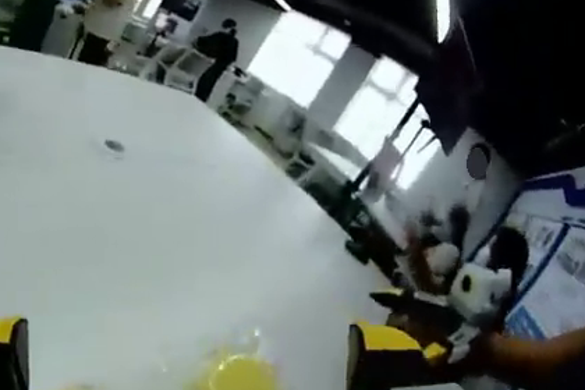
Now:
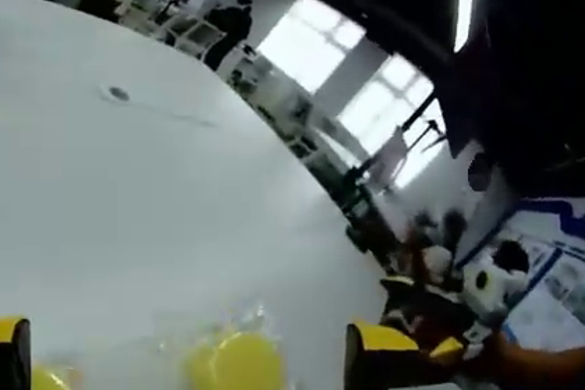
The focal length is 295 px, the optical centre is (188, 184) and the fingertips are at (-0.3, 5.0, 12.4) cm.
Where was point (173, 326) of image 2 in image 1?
[177, 353]
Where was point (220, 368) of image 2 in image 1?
[219, 386]
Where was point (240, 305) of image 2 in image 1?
[239, 329]
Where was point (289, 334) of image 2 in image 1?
[286, 353]
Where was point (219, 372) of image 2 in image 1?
out of view
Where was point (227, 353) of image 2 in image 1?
[225, 373]
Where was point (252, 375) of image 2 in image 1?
out of view
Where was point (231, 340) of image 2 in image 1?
[229, 362]
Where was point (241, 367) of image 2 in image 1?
[236, 383]
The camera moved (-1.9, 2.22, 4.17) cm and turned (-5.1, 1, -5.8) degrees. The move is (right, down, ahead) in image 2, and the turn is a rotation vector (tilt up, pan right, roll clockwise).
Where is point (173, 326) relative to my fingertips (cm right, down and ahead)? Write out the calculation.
Match in image 1: (177, 353)
Lens distortion: too large to triangulate
Depth ~ 23.2 cm
Right of the camera ~ -1.3 cm
Down from the camera ~ 12.2 cm
Offset = (right, down, depth) - fingertips = (-1.3, 12.2, 23.2) - (-0.3, 5.0, 12.4) = (-1.0, 7.2, 10.8) cm
Between the fingers? no
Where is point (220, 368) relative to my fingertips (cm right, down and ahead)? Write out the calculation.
Match in image 1: (219, 386)
Lens distortion: too large to triangulate
Depth ~ 18.6 cm
Right of the camera ~ 2.4 cm
Down from the camera ~ 13.6 cm
Offset = (right, down, depth) - fingertips = (2.4, 13.6, 18.6) - (-0.3, 5.0, 12.4) = (2.7, 8.6, 6.2) cm
Between the fingers? no
